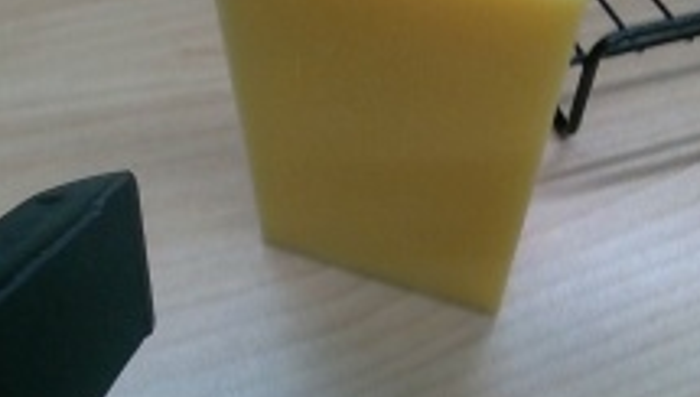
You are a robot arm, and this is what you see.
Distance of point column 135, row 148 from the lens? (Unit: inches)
approx. 9.0 in

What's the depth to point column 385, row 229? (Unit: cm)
approx. 17.8 cm

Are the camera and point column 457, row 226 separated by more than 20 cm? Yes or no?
no

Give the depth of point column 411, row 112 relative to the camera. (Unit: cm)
approx. 14.1 cm

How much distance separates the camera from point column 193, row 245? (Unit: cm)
approx. 20.8 cm

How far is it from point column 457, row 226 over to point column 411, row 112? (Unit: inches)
approx. 1.4 in

